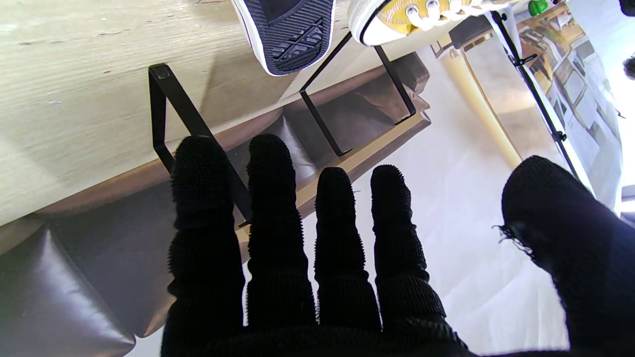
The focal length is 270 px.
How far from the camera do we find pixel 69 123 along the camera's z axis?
229mm

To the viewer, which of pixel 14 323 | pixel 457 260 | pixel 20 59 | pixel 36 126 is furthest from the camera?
pixel 457 260

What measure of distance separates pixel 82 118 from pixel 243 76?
17.1 cm

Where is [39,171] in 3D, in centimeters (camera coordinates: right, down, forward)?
(-28.9, -0.5, 27.0)

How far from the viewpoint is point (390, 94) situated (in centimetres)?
71.8

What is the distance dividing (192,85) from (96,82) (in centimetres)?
9.6

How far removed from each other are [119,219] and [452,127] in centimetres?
80.7

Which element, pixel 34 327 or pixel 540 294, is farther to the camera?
pixel 540 294

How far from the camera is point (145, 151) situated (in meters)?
0.384

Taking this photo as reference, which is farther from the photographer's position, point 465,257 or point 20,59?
point 465,257

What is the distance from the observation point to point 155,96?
0.260 meters

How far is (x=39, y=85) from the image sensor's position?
17.5cm

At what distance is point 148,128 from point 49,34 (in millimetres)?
189

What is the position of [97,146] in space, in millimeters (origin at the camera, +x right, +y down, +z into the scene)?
(-250, -33, 297)

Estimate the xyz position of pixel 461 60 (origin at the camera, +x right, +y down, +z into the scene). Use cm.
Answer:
(46.3, -39.1, 91.4)

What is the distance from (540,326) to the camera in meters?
0.683

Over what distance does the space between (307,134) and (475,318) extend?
0.556 metres

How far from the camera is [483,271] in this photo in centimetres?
66.0

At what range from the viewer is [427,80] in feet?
2.647

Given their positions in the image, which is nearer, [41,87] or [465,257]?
[41,87]

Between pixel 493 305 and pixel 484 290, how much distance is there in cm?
3.9

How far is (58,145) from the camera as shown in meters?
0.249

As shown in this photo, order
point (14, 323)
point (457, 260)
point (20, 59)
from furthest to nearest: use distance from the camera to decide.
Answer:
point (457, 260) → point (14, 323) → point (20, 59)
